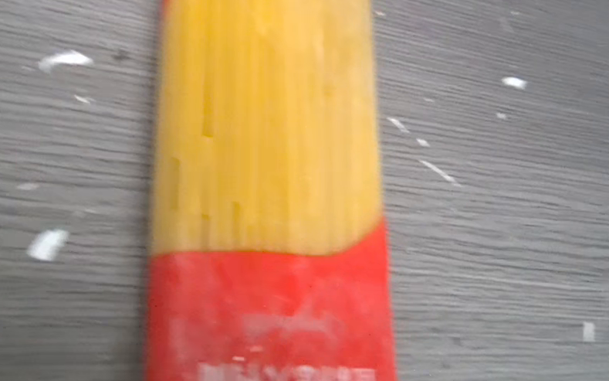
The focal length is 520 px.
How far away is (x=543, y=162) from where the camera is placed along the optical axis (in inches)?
10.76

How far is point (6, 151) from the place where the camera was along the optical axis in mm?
151

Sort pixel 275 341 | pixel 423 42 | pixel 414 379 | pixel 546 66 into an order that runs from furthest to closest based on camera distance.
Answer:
pixel 546 66 > pixel 423 42 > pixel 414 379 > pixel 275 341

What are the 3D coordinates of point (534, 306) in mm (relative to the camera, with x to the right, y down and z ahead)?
(98, 49, 244)

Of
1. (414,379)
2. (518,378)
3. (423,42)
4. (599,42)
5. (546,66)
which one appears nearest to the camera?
(414,379)

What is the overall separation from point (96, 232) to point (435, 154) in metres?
0.149

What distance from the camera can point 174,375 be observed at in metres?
0.131

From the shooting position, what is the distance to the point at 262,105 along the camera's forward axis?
0.162 m

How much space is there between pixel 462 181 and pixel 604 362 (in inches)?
4.07

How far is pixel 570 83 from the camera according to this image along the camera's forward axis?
303 mm

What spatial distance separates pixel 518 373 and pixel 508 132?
0.342ft

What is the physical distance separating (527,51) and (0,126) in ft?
0.833

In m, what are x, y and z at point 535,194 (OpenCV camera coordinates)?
(0.105, 0.003, 0.265)

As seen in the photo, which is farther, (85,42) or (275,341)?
(85,42)

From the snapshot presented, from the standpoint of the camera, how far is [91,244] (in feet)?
0.513

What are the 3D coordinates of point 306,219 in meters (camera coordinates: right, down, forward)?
(0.000, 0.008, 0.159)

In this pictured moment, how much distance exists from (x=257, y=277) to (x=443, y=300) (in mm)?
102

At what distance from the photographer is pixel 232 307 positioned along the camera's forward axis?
14.0 cm

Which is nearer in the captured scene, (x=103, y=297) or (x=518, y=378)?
(x=103, y=297)

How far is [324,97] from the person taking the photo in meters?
0.175

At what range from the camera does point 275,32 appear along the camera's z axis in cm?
17.2

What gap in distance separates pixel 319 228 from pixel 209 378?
0.054 meters

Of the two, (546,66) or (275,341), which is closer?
(275,341)
